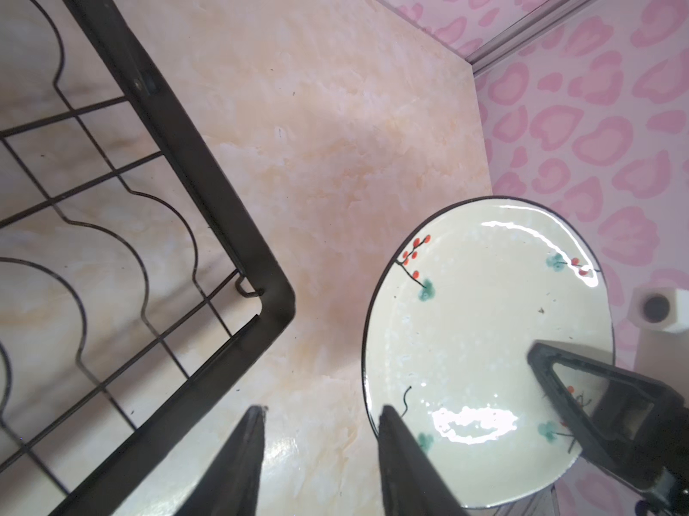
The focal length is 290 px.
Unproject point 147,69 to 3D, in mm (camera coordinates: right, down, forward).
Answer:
(-103, -91, 141)

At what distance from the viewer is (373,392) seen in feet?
0.594

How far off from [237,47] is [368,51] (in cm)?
20.0

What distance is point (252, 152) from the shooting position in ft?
0.820

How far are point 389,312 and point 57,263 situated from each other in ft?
0.651

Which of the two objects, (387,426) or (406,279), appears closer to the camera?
(387,426)

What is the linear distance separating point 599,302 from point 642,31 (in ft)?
1.607

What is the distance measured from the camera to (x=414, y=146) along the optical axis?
431 mm

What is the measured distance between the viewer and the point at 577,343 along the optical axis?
0.237 metres

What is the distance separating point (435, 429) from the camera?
0.204 m

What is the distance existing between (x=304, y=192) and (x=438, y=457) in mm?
229

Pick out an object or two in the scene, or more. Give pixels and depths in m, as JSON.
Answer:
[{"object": "cream floral-sprig plate", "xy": [475, 334], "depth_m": 0.216}]

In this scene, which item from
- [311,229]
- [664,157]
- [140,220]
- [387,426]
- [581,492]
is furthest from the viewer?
[581,492]

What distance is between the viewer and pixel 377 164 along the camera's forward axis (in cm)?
36.8

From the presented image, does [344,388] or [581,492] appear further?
[581,492]

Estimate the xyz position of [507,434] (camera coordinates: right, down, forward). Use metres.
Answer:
(0.117, 0.120, 0.221)

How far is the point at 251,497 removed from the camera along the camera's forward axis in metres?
0.077

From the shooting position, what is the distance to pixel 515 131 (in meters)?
0.600
